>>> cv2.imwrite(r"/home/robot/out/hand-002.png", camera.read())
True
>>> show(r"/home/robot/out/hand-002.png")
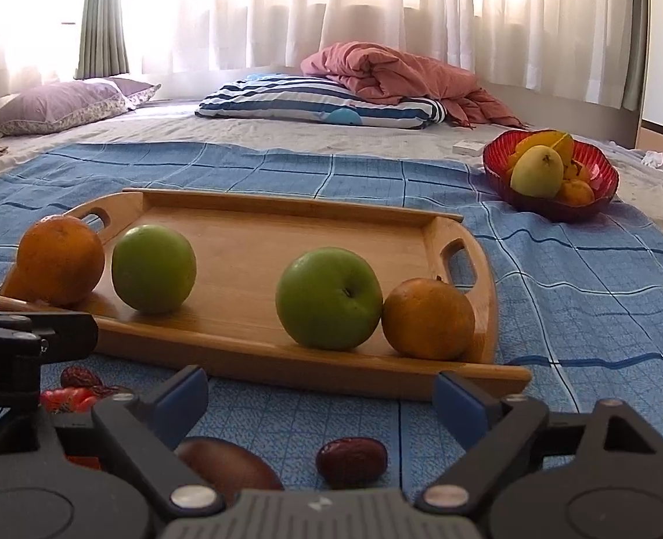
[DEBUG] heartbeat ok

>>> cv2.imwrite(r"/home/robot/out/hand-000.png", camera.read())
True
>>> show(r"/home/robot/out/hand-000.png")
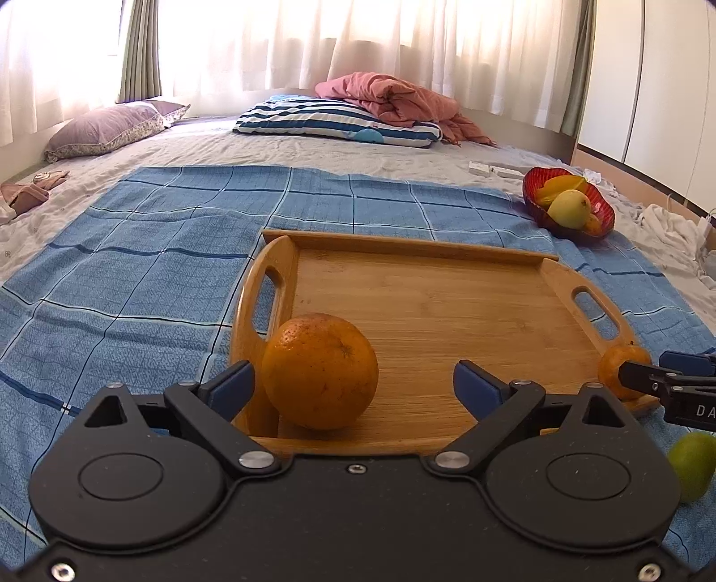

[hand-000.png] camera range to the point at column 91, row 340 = 0.21 meters.
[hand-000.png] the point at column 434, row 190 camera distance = 0.58 meters.
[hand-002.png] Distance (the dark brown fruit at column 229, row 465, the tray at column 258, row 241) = 0.27 meters.
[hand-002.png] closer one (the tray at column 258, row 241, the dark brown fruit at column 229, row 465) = The dark brown fruit.
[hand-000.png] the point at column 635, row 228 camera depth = 0.67 meters.
